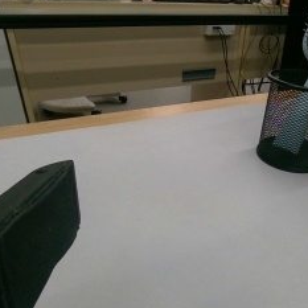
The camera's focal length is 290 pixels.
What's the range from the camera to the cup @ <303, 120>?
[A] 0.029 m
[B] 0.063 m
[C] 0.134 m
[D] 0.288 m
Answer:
D
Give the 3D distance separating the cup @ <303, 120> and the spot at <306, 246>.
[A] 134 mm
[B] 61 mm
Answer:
A
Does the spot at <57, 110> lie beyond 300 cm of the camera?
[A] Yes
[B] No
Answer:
B
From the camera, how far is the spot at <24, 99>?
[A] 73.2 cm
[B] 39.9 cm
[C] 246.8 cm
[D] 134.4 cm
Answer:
D
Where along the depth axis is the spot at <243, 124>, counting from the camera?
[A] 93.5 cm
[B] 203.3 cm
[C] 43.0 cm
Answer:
C
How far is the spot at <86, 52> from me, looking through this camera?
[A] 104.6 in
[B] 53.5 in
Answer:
B
